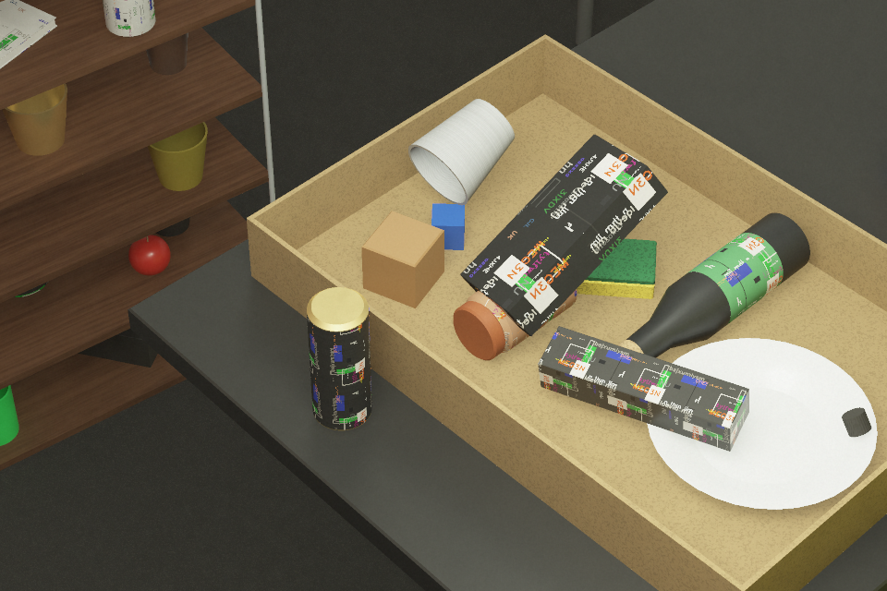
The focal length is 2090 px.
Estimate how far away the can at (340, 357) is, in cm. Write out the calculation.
True span ≈ 5.2 cm
Edges: (310, 359), (370, 357)
Apparent span = √((370 − 310)² + (359 − 357)²) = 60 px
Depth = focal length × true span / apparent span = 2090 × 5.2 / 60 = 181.1 cm
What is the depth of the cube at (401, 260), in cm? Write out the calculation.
True span ≈ 7.7 cm
Edges: (387, 297), (417, 221)
Apparent span = √((417 − 387)² + (297 − 221)²) = 82 px
Depth = focal length × true span / apparent span = 2090 × 7.7 / 82 = 196.3 cm
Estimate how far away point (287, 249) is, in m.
1.914
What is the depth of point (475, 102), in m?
2.007
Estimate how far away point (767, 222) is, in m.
1.962
